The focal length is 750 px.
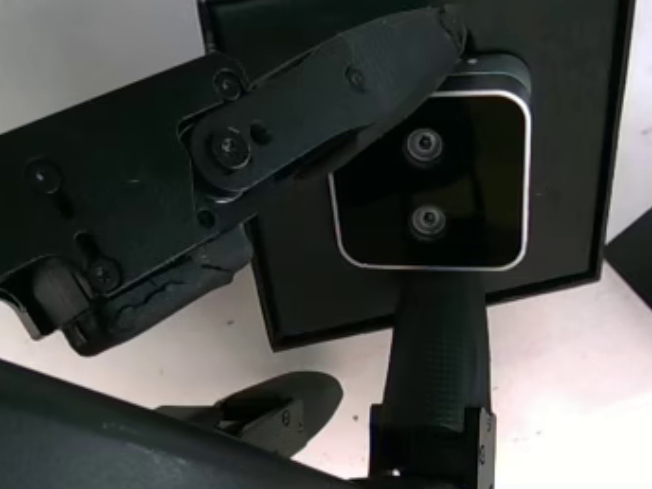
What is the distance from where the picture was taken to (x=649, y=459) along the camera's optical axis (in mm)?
315

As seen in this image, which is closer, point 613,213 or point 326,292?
point 326,292

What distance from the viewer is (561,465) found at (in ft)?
0.999

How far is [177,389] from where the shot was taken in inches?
9.39

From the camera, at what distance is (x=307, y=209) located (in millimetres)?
166

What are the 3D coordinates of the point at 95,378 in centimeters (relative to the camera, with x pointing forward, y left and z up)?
(22.8, 7.2, -4.2)

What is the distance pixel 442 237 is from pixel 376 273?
0.022 meters

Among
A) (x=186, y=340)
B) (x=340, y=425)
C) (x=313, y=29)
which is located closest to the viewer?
(x=313, y=29)

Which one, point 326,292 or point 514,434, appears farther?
point 514,434

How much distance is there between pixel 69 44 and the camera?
175 millimetres

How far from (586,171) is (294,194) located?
0.069 metres

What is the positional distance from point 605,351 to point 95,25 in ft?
0.667

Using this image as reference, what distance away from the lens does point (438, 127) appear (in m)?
0.150

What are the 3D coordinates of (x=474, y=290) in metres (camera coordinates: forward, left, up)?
(0.165, -0.033, -0.010)

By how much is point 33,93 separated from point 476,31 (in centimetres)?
10.3

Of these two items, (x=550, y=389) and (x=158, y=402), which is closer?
(x=158, y=402)

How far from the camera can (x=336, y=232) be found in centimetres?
16.5

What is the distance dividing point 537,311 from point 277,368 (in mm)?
90

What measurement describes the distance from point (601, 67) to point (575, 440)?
0.184m

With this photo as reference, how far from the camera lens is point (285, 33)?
14.5cm

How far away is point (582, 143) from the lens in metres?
0.172

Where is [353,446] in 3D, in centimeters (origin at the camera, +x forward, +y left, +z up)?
(26.9, -1.0, -7.4)

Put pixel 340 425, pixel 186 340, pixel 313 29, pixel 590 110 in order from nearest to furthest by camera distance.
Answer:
pixel 313 29 < pixel 590 110 < pixel 186 340 < pixel 340 425
